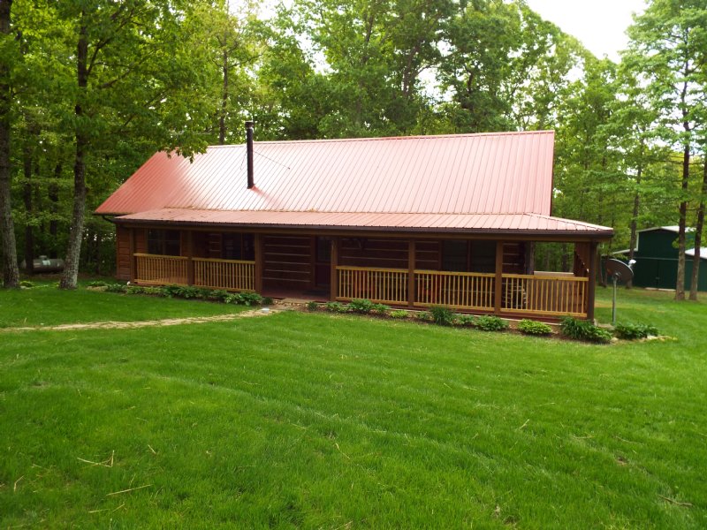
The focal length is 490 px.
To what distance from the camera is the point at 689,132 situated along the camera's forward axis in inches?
707

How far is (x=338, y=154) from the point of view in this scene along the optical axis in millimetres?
18234

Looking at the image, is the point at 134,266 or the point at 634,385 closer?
the point at 634,385

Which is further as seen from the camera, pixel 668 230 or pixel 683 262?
pixel 668 230

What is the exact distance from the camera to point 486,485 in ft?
12.0

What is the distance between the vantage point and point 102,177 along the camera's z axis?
19.4 meters

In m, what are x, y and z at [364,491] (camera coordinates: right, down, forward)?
(0.08, 1.64, 3.52)

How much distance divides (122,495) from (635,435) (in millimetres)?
4600

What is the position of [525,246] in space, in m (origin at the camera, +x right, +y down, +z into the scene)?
(5.03, -0.56, 14.23)

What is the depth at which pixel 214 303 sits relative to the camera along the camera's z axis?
13.2 m

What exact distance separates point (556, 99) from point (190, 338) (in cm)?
2993

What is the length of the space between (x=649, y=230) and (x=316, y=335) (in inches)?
1055

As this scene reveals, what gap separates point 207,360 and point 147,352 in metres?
1.06

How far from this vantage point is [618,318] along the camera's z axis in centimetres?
1396

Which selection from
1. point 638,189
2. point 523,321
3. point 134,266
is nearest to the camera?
point 523,321

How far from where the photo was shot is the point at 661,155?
78.6 feet

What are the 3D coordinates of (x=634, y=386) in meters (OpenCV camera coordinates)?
(3.85, 1.66, 6.64)

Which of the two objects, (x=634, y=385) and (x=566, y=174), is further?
(x=566, y=174)

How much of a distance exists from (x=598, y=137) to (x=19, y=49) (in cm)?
2127

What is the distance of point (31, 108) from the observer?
15.2 metres

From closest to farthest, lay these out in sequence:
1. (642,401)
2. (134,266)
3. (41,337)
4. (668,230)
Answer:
(642,401) < (41,337) < (134,266) < (668,230)

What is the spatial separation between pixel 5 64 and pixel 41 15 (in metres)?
3.27

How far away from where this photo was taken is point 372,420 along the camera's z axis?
16.1ft
